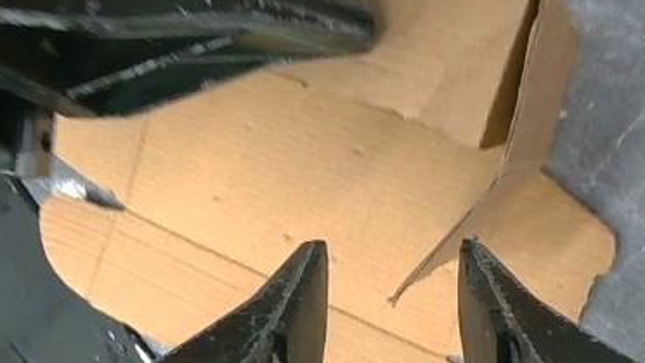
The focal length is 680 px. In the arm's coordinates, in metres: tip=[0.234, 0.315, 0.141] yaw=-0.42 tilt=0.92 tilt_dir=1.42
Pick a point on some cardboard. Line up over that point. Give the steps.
Cardboard: at (390, 153)
Going straight down, the gripper lands at: (496, 219)
Gap right in the picture ~ -0.045 m
Gap up in the picture ~ 0.027 m
Picture right, in the arm's axes = (cos(yaw), sin(yaw)) = (cos(-0.42), sin(-0.42)) = (0.913, -0.408)
Picture up, in the arm's axes = (-sin(yaw), cos(yaw)) = (0.408, 0.913)
Move = gap right * picture right + gap up * picture up = -0.045 * (0.913, -0.408) + 0.027 * (0.408, 0.913) = (-0.030, 0.043) m
New position = tip + move = (0.234, 0.315) + (-0.030, 0.043) = (0.204, 0.358) m
Length of the move = sqrt((-0.030)**2 + 0.043**2) = 0.052 m
Lined up before the move (within 0.02 m)? 0.052 >= 0.02, so no
